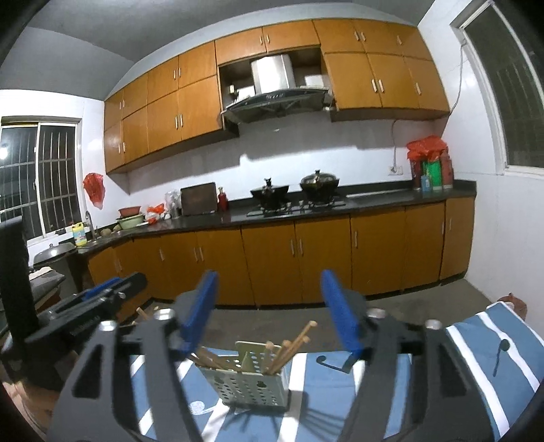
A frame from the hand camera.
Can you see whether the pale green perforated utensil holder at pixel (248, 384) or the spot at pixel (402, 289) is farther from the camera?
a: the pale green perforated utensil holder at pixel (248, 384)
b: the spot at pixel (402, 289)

b

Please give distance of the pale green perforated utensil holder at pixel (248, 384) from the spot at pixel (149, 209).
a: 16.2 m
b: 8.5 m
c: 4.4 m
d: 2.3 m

d

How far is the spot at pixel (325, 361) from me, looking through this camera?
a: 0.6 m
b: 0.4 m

b

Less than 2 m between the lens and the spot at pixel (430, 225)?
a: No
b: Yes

b

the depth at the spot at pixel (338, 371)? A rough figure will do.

0.3 m.

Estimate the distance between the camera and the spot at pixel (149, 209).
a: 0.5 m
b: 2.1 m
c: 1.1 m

b

